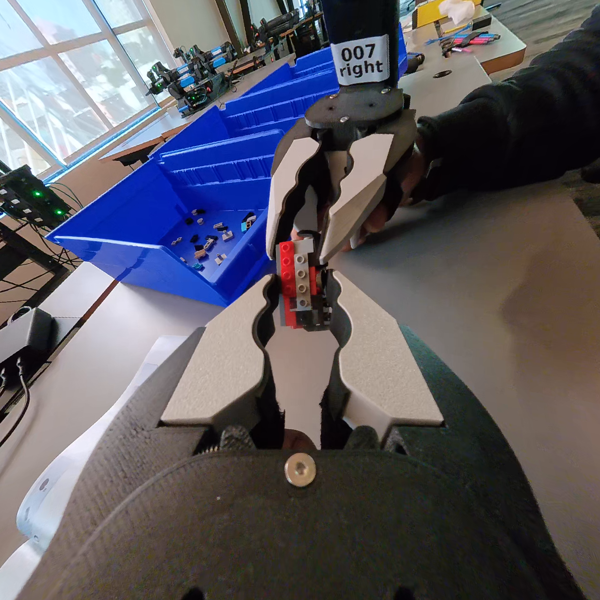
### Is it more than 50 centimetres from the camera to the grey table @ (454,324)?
No.

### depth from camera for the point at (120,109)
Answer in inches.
107.9 inches.

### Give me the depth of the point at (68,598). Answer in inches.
1.4 inches.

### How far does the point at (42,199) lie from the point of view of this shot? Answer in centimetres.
103.0 centimetres.

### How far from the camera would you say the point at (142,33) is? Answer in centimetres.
297.5 centimetres.

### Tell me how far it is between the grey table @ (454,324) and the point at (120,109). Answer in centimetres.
389.7 centimetres.

